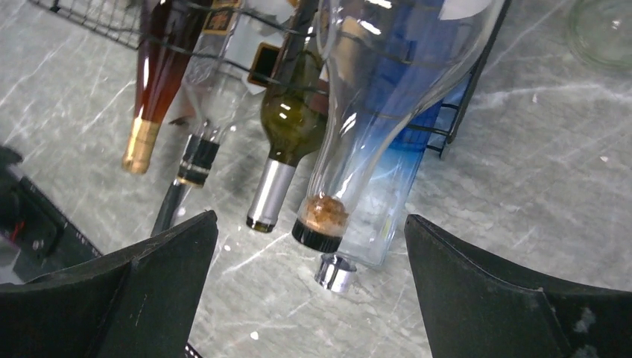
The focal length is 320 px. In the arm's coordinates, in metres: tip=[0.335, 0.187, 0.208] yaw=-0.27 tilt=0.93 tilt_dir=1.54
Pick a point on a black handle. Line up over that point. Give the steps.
Black handle: at (172, 201)
Where the gripper would land: (326, 213)
Gap right in the picture ≈ -0.248 m
Gap up in the picture ≈ -0.004 m
Picture right, in the arm's axes = (cos(yaw), sin(yaw)) = (cos(-0.27), sin(-0.27)) = (0.964, -0.267)
Picture up, in the arm's axes = (-sin(yaw), cos(yaw)) = (0.267, 0.964)
Move = gap right × picture right + gap up × picture up = -0.248 × (0.964, -0.267) + (-0.004) × (0.267, 0.964) = (-0.240, 0.062) m
New position = tip + move = (0.335, 0.187) + (-0.240, 0.062) = (0.095, 0.249) m
Length of the move = √((-0.240)² + 0.062²) = 0.248 m
Already lined up (within 0.02 m)? 0.248 ≥ 0.02, so no
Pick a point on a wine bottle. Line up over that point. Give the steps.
Wine bottle: at (172, 22)
Where the gripper would land: (326, 213)
Gap right in the picture ≈ -0.200 m
Gap up in the picture ≈ 0.186 m
Picture right, in the arm's axes = (cos(yaw), sin(yaw)) = (cos(-0.27), sin(-0.27)) = (0.964, -0.267)
Picture up, in the arm's axes = (-sin(yaw), cos(yaw)) = (0.267, 0.964)
Move = gap right × picture right + gap up × picture up = -0.200 × (0.964, -0.267) + 0.186 × (0.267, 0.964) = (-0.143, 0.233) m
New position = tip + move = (0.335, 0.187) + (-0.143, 0.233) = (0.192, 0.420) m
Length of the move = √((-0.143)² + 0.233²) = 0.273 m
Already lined up (within 0.02 m)? 0.273 ≥ 0.02, so no
